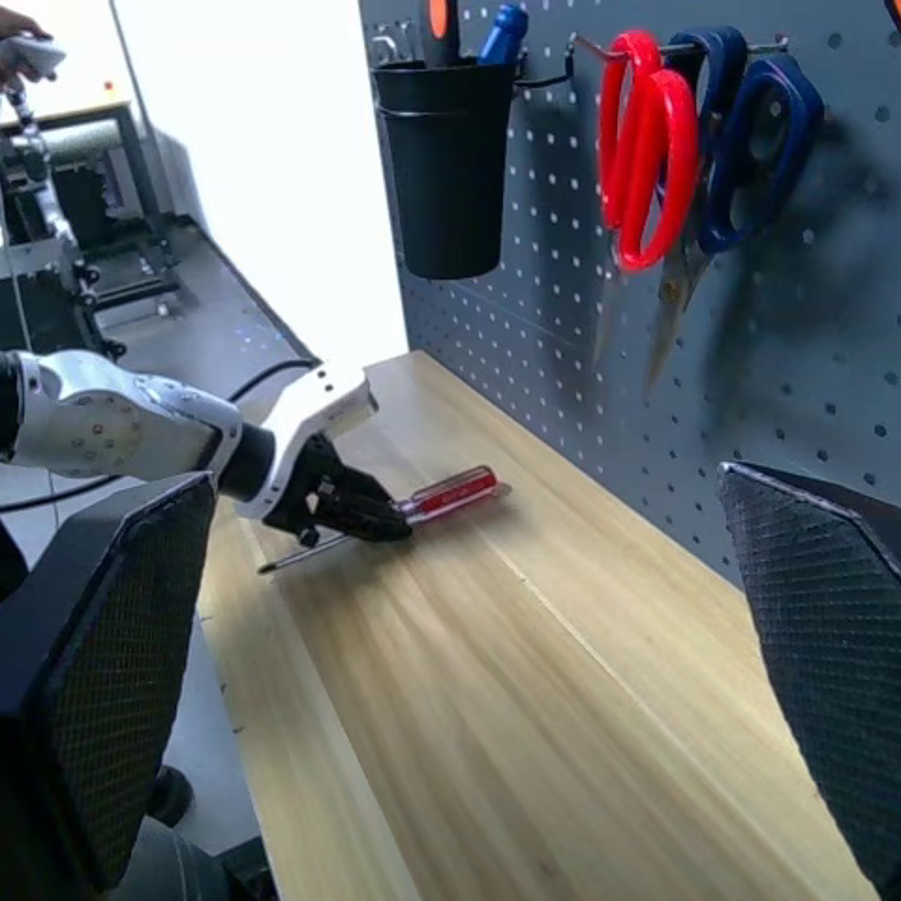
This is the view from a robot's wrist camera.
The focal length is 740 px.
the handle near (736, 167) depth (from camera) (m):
0.301
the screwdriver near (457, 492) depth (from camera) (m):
0.541
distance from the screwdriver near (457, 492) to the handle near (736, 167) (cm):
29.8
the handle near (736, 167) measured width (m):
0.036
